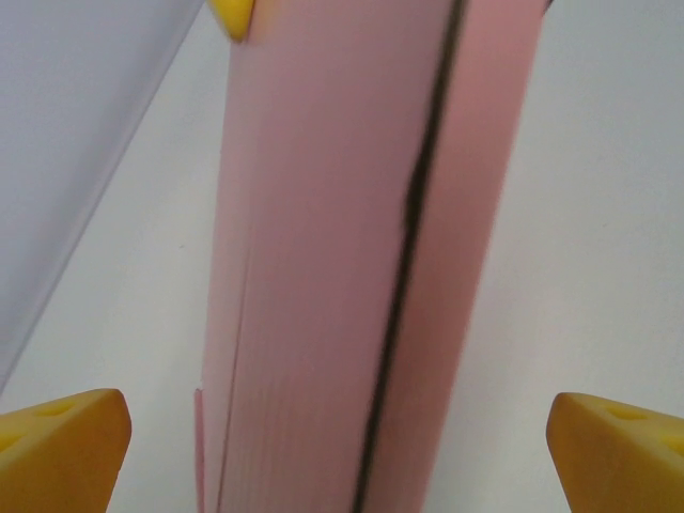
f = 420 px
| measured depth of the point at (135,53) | 504 millimetres |
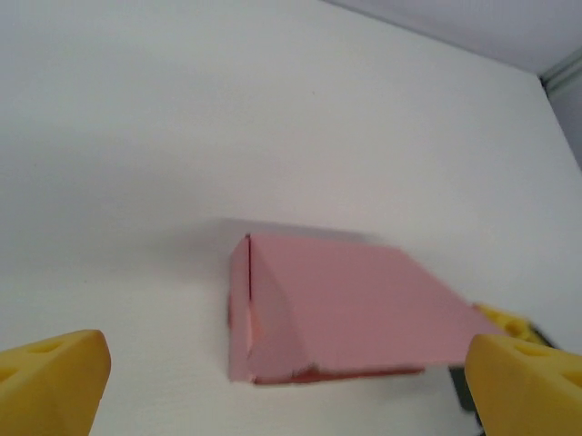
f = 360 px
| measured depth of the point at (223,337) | 271 millimetres |
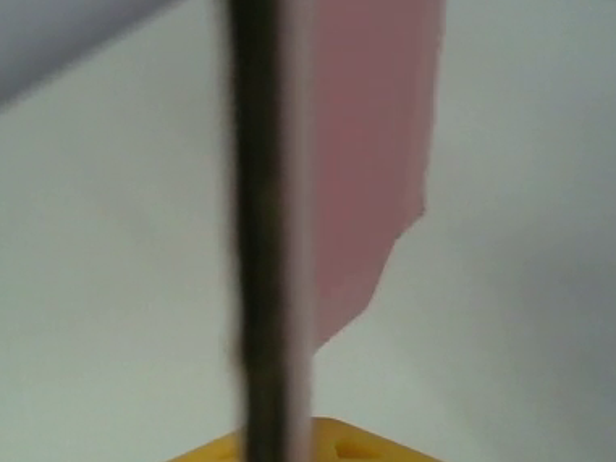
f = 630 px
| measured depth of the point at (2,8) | 719 millimetres |
